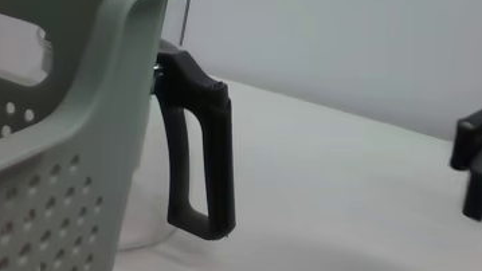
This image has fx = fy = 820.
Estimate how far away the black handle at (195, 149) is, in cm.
46.9
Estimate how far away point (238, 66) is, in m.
0.880
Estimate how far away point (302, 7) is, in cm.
84.7
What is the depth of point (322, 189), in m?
0.622
